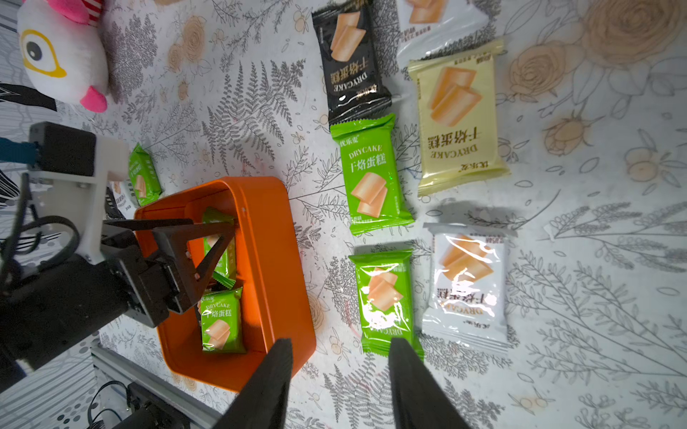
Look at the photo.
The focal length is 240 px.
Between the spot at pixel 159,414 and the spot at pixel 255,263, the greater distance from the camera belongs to the spot at pixel 159,414.
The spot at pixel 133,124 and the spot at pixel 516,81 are 47.0 cm apart.
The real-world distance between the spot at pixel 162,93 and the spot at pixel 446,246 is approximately 38.0 cm.
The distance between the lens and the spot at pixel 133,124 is 35.9 cm.
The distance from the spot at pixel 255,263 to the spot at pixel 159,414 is 44.5 cm.
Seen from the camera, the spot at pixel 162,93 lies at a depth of 31.5 cm.
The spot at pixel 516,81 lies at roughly 14.5 cm from the camera.
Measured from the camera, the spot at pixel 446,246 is 15.9 cm away.
